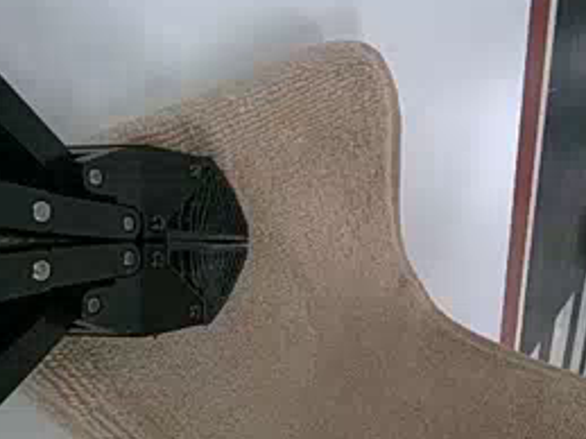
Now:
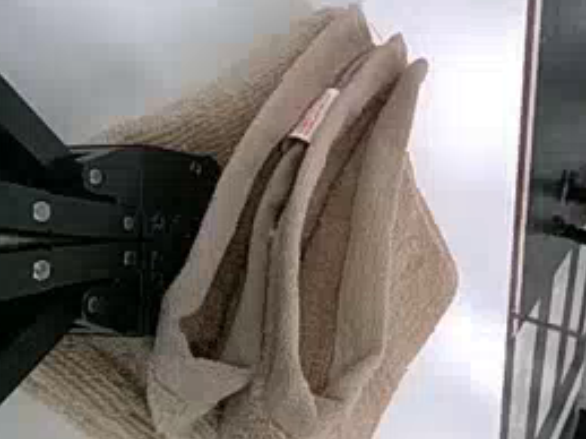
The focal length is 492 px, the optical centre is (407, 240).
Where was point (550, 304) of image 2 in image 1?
[551, 346]
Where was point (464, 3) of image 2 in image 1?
[457, 111]
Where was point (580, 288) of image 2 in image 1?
[582, 332]
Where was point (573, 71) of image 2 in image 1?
[581, 118]
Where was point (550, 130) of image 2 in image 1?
[557, 175]
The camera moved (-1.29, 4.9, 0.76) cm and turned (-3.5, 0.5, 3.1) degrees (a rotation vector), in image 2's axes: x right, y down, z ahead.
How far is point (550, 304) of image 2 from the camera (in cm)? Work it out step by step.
In image 1: (551, 346)
Lens distortion: small
With the camera's turn undone = (551, 346) rotated by (3.5, -0.5, -3.1) degrees = (549, 307)
Parallax in y = 307 - 304 = 3 px, too small to triangulate
Depth ≈ 468.6 cm
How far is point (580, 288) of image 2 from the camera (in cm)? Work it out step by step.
In image 1: (582, 332)
Lens distortion: small
With the camera's turn undone = (582, 332) rotated by (3.5, -0.5, -3.1) degrees = (580, 292)
Parallax in y = 292 - 288 = 4 px, too small to triangulate
Depth ≈ 577.8 cm
